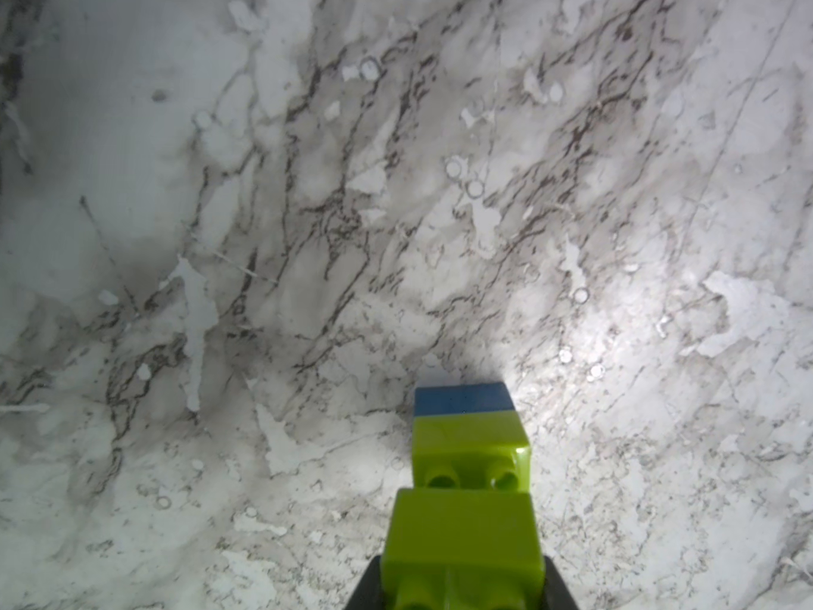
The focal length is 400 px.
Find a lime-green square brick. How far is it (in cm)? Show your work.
Location: (462, 562)
Opposite edges: (383, 587), (541, 592)
Span in the image = √((541 - 383)² + (592 - 587)²) = 158 px
Real span ≈ 2.9 cm
Depth = focal length × real span / span in the image = 400 × 2.9 / 158 = 7.3 cm
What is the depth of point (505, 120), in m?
0.111
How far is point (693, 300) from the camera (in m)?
0.132
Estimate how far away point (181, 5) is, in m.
0.097
